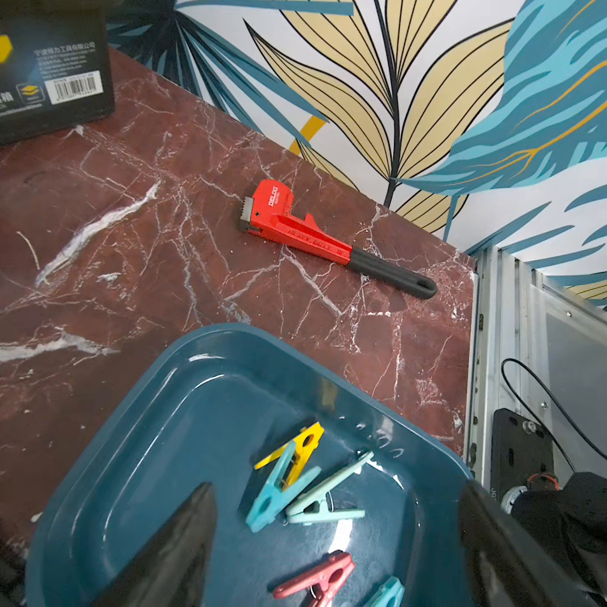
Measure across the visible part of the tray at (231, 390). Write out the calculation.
Real span ≈ 23.7 cm
Edge pixels: (74, 465), (464, 465)
Span in pixels = 464 - 74 = 390 px
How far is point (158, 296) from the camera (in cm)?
27.8
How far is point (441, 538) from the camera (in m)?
0.254
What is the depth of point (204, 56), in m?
0.387
